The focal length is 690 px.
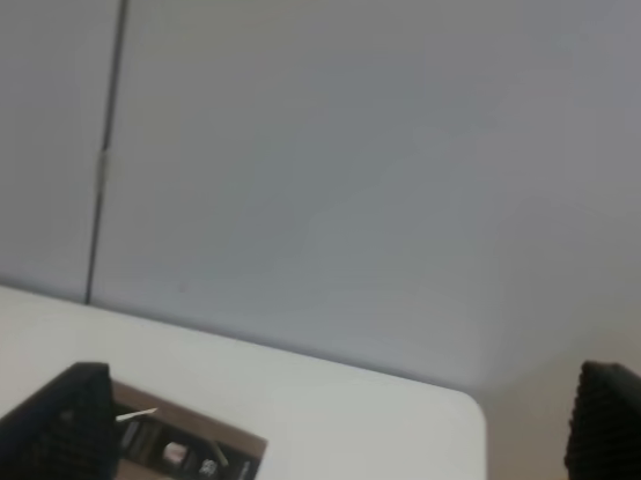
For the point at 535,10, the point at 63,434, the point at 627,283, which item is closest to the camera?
the point at 63,434

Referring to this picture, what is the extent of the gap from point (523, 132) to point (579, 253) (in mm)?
126

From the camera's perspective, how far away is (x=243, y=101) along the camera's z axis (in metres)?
0.412

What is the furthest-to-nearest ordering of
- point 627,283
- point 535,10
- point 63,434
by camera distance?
point 627,283, point 535,10, point 63,434

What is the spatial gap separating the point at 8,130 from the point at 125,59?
0.110 meters

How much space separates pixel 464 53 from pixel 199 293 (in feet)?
1.067

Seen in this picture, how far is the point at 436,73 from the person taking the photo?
15.10 inches

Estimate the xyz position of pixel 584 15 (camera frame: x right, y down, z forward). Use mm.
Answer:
(132, -112, 351)

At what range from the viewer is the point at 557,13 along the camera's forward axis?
0.352 meters

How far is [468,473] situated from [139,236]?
1.242 feet

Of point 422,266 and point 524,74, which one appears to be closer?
point 524,74

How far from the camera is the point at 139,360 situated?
616 millimetres

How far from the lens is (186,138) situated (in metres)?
0.440

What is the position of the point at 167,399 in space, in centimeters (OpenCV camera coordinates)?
(-13.2, 13.8, 60.6)

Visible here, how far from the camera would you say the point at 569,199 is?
1.473 feet

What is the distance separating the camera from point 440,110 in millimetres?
403

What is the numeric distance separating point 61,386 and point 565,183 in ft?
1.273

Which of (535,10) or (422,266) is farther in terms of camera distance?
(422,266)

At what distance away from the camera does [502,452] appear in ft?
2.388

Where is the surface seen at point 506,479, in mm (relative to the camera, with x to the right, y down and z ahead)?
(188, 243, 711)

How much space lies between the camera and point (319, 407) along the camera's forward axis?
64.8cm

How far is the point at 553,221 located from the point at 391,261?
4.79 inches

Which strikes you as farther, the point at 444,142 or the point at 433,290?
the point at 433,290
